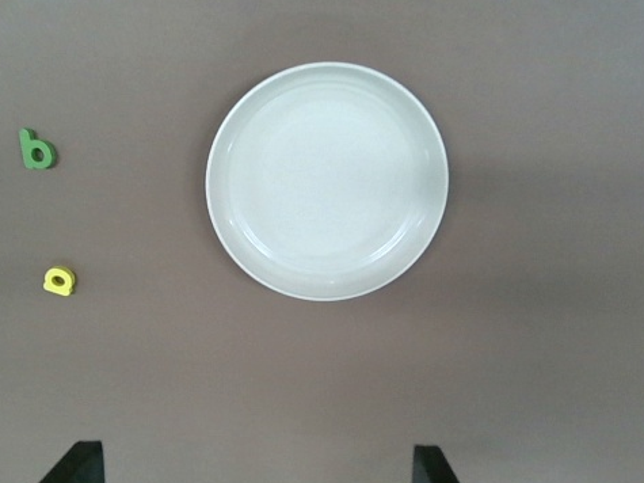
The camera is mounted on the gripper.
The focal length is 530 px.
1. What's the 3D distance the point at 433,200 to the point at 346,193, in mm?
About 73 mm apart.
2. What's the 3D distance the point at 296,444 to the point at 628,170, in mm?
About 407 mm apart.
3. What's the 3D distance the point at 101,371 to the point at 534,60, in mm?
About 480 mm apart.
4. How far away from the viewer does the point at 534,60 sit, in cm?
Around 43.3 cm.
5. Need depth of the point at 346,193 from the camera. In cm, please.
Looks like 45.5 cm.
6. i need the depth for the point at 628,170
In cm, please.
Depth: 46.6 cm.
